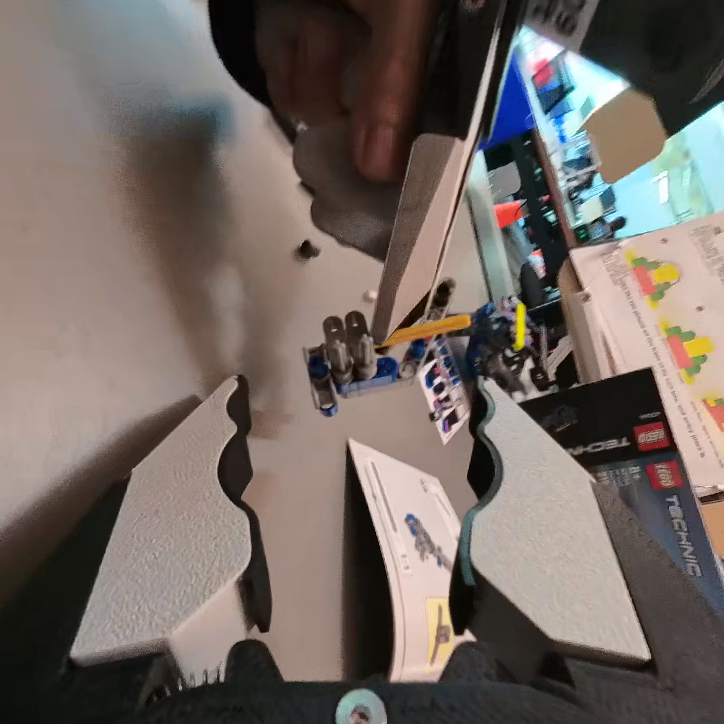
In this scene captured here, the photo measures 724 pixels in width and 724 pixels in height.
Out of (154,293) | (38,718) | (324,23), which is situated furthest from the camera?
(324,23)

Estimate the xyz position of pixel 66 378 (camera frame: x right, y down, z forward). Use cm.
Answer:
(-8.2, 0.6, 12.1)

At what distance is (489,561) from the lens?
0.225ft

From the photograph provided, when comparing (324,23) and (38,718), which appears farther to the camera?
(324,23)

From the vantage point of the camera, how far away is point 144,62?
19.2 centimetres

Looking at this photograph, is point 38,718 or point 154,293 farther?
point 154,293

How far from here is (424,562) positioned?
20.5 cm

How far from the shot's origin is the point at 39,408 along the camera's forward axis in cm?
11.3

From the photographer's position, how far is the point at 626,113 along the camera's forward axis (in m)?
1.845

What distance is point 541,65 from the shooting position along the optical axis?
14.108 ft

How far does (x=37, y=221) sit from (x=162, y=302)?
1.56 inches

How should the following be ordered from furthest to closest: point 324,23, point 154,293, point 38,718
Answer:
point 324,23
point 154,293
point 38,718

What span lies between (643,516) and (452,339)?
20.9 centimetres

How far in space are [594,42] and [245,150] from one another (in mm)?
158

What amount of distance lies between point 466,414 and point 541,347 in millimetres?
85

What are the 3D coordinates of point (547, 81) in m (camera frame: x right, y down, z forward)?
(1.639, -2.386, 4.154)

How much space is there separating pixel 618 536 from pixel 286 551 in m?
0.125

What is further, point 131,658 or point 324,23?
point 324,23

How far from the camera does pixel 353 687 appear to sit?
0.157 ft

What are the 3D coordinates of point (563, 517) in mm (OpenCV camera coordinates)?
(38, 30, 77)

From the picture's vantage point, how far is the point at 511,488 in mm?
84

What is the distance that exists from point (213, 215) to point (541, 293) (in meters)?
2.761

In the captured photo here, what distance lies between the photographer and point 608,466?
0.340 meters
